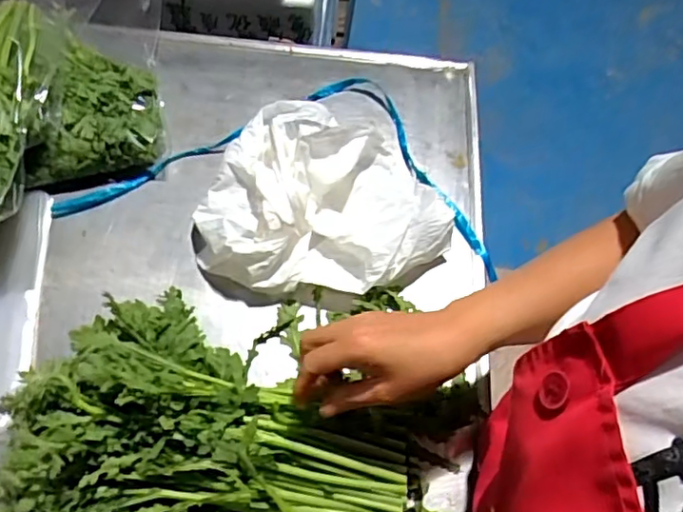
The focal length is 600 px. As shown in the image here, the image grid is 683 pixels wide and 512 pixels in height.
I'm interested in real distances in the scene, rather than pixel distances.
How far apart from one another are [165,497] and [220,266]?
207mm

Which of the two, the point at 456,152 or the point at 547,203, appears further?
the point at 547,203

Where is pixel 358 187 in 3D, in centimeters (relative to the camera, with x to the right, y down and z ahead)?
(1.7, -7.1, 61.6)

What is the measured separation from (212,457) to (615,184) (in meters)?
1.546

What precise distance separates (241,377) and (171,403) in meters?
0.091

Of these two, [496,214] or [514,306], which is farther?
[496,214]

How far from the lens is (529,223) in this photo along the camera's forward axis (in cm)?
167.1

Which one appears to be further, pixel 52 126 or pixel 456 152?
pixel 456 152

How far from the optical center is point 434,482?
1.652ft

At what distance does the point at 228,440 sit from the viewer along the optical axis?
0.459 metres

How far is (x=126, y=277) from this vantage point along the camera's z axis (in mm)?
587

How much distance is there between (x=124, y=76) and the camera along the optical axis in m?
0.652

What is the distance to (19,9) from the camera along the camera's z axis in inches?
25.96

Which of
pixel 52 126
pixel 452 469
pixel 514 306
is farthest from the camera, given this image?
pixel 52 126

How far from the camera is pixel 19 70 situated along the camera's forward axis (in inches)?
22.96

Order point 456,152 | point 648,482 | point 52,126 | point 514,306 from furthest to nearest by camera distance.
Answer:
point 456,152 > point 52,126 > point 514,306 > point 648,482

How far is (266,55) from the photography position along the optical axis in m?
0.723

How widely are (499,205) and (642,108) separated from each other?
1.787 feet

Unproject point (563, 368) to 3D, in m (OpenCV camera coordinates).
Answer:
(0.108, 0.055, 0.291)

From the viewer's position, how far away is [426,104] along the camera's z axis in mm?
706

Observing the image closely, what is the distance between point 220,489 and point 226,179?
11.54 inches

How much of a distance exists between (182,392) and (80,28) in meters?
0.501

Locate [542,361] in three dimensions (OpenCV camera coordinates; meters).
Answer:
(0.103, 0.054, 0.308)
